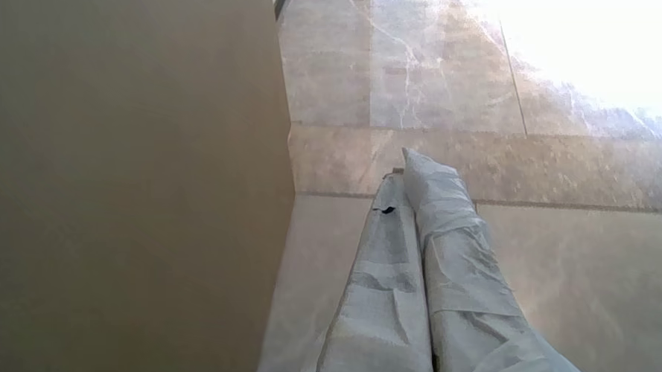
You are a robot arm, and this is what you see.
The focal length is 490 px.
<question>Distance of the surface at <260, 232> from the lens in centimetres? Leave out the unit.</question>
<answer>81.8</answer>
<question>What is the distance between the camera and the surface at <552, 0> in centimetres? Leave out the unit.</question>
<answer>175.0</answer>
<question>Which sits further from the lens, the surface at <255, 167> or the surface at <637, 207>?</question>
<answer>surface at <637, 207></answer>
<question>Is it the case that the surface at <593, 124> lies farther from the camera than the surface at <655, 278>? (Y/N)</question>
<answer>Y</answer>
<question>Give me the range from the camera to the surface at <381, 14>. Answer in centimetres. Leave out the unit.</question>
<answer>172.3</answer>
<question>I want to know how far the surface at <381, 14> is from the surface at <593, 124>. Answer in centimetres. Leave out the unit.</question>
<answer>83.7</answer>
